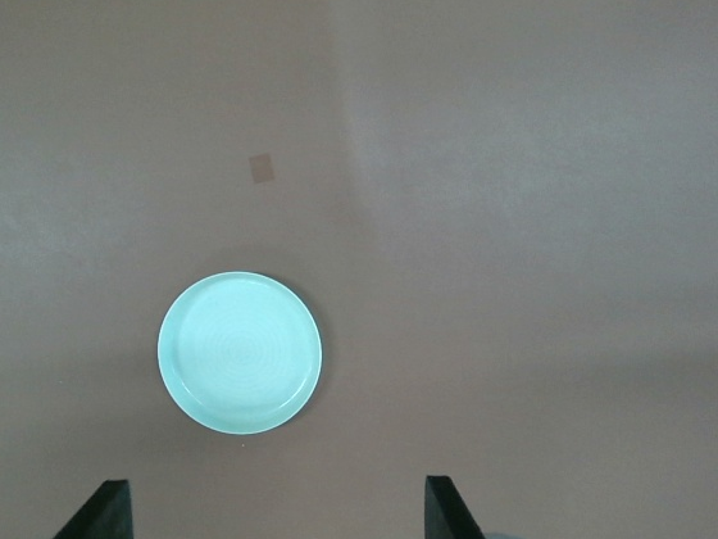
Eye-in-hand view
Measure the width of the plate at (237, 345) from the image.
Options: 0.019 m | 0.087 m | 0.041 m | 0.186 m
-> 0.186 m
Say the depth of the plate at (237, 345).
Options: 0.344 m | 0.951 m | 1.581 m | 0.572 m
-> 0.572 m
